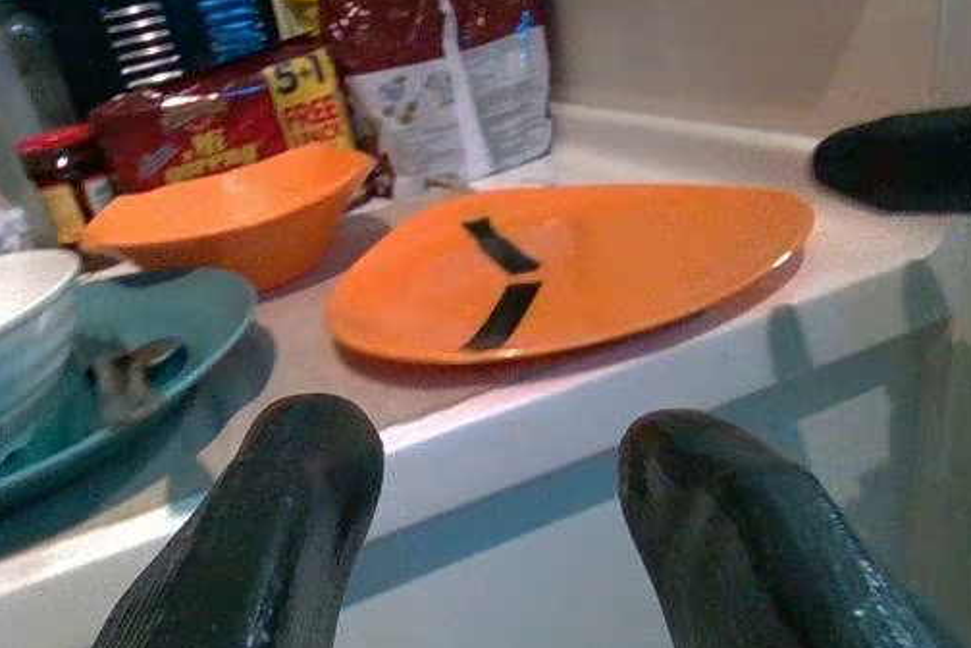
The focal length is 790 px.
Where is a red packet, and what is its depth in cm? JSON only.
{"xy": [207, 124], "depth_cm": 56.4}
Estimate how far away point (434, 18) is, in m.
0.572
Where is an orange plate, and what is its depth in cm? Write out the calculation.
Location: (575, 269)
Endpoints: (333, 290), (802, 251)
Size in pixels = sqrt((802 - 333)^2 + (290 - 251)^2) = 471 px
Actual size ≈ 22.2 cm
Depth = focal length * actual size / size in pixels = 790 * 22.2 / 471 = 37.2 cm
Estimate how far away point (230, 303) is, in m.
0.380
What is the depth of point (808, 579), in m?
0.064
